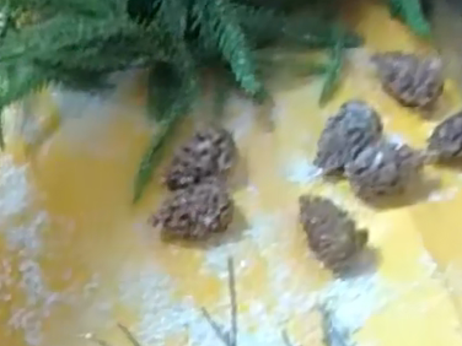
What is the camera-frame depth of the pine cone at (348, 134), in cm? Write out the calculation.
Edges: (315, 165), (374, 109)
Actual span across the line of sight ≈ 3.7 cm
Span in the image = √((374 − 315)² + (165 − 109)²) = 81 px
Focal length ≈ 740 px
Distance = focal length × actual span ÷ span in the image = 740 × 3.7 ÷ 81 = 33.8 cm
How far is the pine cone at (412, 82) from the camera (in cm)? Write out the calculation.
Edges: (376, 77), (445, 77)
Actual span across the line of sight ≈ 3.3 cm
Span in the image = 445 − 376 = 69 px
Distance = focal length × actual span ÷ span in the image = 740 × 3.3 ÷ 69 = 35.4 cm
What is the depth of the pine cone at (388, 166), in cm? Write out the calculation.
Edges: (345, 170), (422, 170)
Actual span across the line of sight ≈ 3.5 cm
Span in the image = 422 − 345 = 77 px
Distance = focal length × actual span ÷ span in the image = 740 × 3.5 ÷ 77 = 33.6 cm
